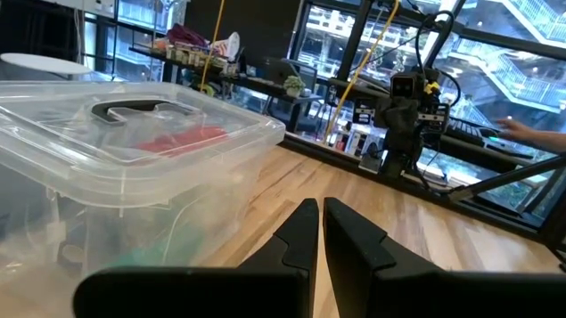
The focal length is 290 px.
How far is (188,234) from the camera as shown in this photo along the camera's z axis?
0.943 feet

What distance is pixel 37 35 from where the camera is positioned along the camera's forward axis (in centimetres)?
350.1

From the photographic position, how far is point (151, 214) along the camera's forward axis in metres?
0.229

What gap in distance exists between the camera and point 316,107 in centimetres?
259.9

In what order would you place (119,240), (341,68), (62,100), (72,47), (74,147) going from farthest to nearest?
(72,47)
(341,68)
(62,100)
(119,240)
(74,147)

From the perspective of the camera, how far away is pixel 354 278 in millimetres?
67

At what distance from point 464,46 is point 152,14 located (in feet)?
11.723

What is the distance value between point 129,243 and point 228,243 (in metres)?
0.165

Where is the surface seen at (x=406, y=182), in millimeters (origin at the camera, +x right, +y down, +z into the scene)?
(314, 59, 726)

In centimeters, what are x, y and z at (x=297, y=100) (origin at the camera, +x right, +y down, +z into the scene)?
(11.7, -47.9, 235.6)

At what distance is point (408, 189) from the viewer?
71.0 centimetres

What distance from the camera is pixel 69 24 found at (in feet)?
12.340

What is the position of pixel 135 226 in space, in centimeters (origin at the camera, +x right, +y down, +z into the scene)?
(-11.2, 5.2, 21.9)

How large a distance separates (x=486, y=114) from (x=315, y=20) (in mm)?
2031

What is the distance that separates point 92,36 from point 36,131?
190.16 inches

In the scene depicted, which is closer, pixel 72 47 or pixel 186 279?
pixel 186 279

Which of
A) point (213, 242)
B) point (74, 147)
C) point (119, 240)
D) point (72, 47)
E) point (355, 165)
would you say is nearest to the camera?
point (74, 147)

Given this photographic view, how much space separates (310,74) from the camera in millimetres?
2454

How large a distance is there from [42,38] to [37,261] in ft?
14.997

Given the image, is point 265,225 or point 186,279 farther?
point 265,225

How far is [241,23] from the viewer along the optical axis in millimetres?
3500

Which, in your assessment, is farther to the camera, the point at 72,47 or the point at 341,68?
the point at 72,47

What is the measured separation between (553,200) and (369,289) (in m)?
0.841
